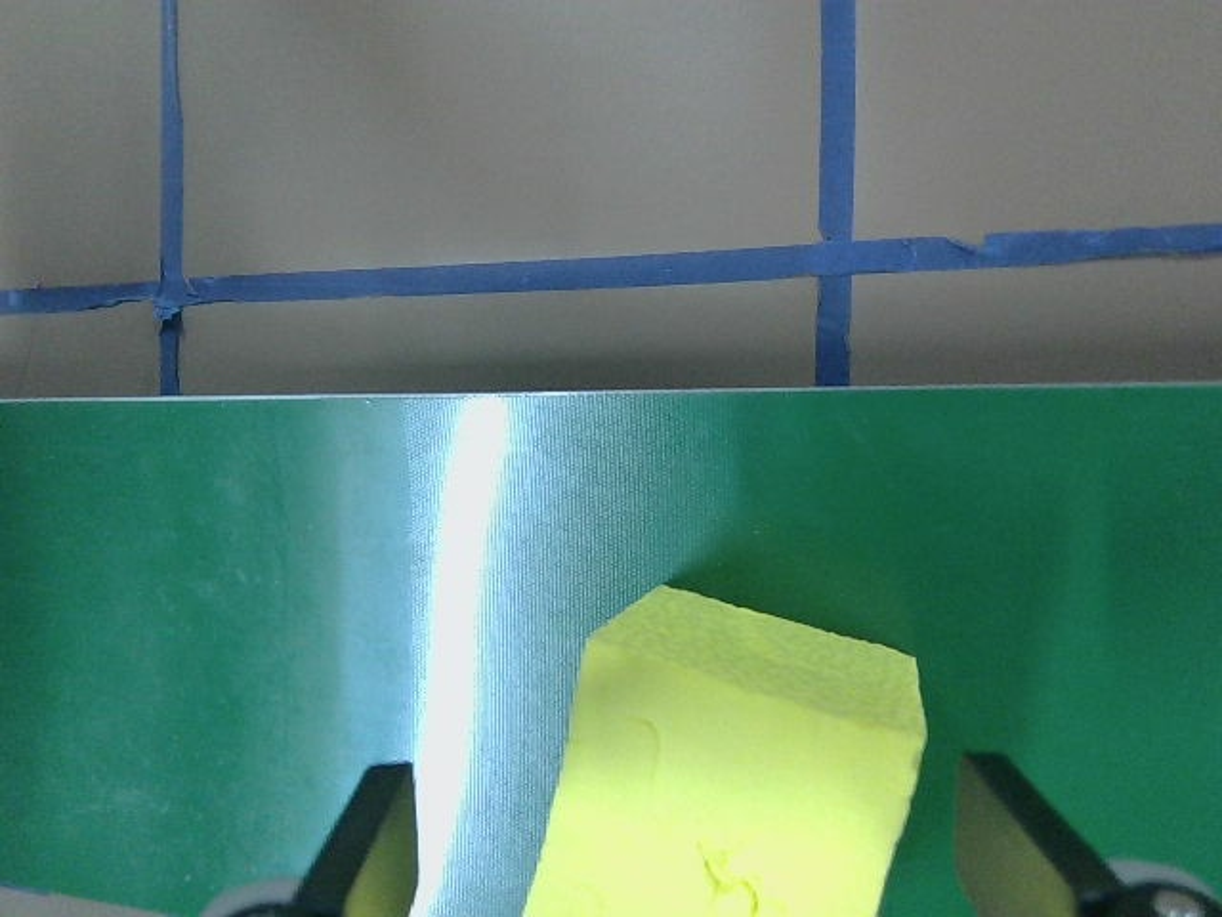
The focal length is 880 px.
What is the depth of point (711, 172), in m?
0.273
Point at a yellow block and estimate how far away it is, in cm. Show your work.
Location: (745, 749)
Edges: (567, 745), (904, 822)
Span in pixels = √((904 − 567)² + (822 − 745)²) = 346 px
True span ≈ 6.1 cm
Distance from the camera = focal length × true span ÷ span in pixels = 880 × 6.1 ÷ 346 = 15.5 cm
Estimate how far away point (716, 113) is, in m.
0.272
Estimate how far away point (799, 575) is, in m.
0.205
